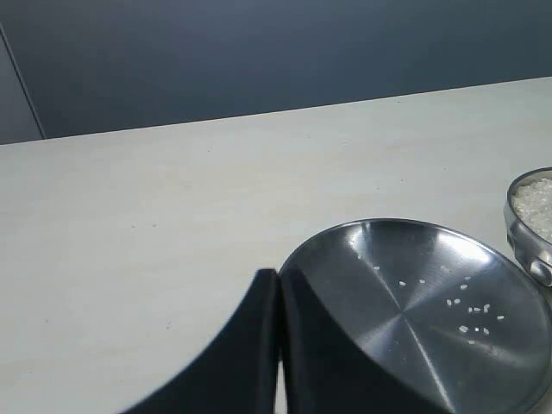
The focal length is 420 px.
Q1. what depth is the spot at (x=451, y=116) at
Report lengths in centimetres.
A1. Approx. 63.3 centimetres.

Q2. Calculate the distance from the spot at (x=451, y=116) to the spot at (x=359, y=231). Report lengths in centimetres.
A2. Approx. 33.2 centimetres.

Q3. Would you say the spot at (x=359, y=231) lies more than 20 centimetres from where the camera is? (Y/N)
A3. Y.

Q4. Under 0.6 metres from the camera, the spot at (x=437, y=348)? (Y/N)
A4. Y.

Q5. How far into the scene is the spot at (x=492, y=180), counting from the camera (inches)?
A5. Approx. 19.0 inches.

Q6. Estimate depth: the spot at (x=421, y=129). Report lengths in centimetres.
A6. Approx. 60.4 centimetres.

